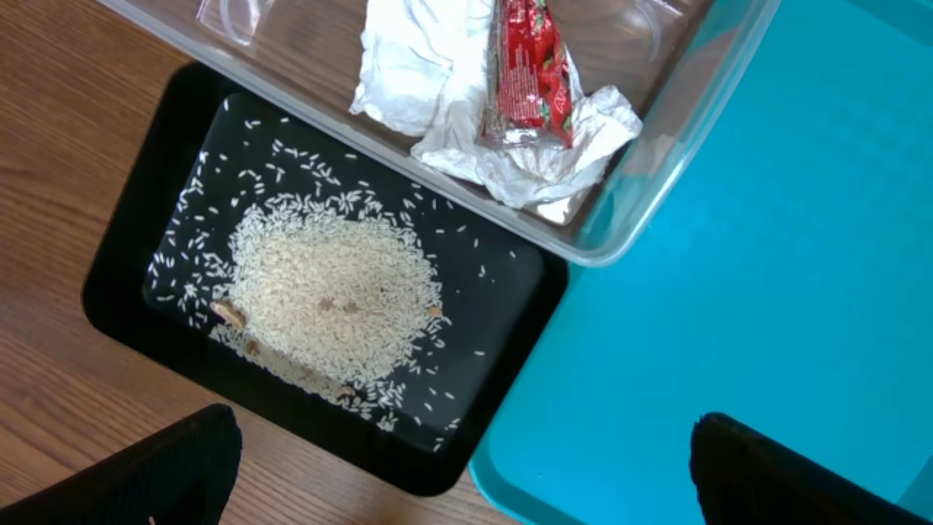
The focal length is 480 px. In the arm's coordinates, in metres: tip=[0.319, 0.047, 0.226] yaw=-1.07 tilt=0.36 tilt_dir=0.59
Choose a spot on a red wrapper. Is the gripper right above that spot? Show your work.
Red wrapper: pixel (526, 118)
Going straight down, the gripper lands at: (477, 281)
Error right in the picture ≈ 0.026 m
Error up in the picture ≈ 0.098 m
Picture right, in the arm's axes = (cos(yaw), sin(yaw)) = (cos(-1.07), sin(-1.07)) = (0.480, -0.877)
Picture up, in the arm's axes = (-sin(yaw), cos(yaw)) = (0.877, 0.480)
Move = error right × picture right + error up × picture up = 0.026 × (0.480, -0.877) + 0.098 × (0.877, 0.480) = (0.098, 0.024) m
Target = tip + move = (0.319, 0.047) + (0.098, 0.024) = (0.417, 0.071) m
Distance to move = √(0.098² + 0.024²) = 0.101 m
Lined up (within 0.02 m)? 0.101 ≥ 0.02, so no
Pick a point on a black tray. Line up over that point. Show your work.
Black tray: pixel (397, 457)
Going straight down, the gripper lands at: (477, 281)
Error right in the picture ≈ -0.055 m
Error up in the picture ≈ -0.124 m
Picture right, in the arm's axes = (cos(yaw), sin(yaw)) = (cos(-1.07), sin(-1.07)) = (0.480, -0.877)
Picture up, in the arm's axes = (-sin(yaw), cos(yaw)) = (0.877, 0.480)
Move = error right × picture right + error up × picture up = -0.055 × (0.480, -0.877) + (-0.124) × (0.877, 0.480) = (-0.135, -0.011) m
Target = tip + move = (0.319, 0.047) + (-0.135, -0.011) = (0.184, 0.036) m
Distance to move = √((-0.135)² + (-0.011)²) = 0.135 m
Already lined up (within 0.02 m)? 0.135 ≥ 0.02, so no
